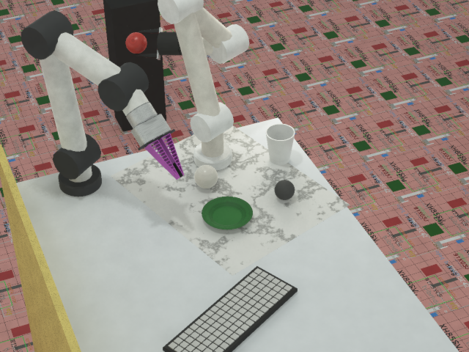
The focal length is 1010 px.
What's the camera depth reading for the ball at pixel (206,176)? Give it in m. Round it.

2.8

Estimate how far from the lens the cup at pixel (280,143) is. Give it in m. Round it.

2.9

Please tell me the depth of pixel (188,193) as seen from the camera. Give it in m. Round it.

2.9

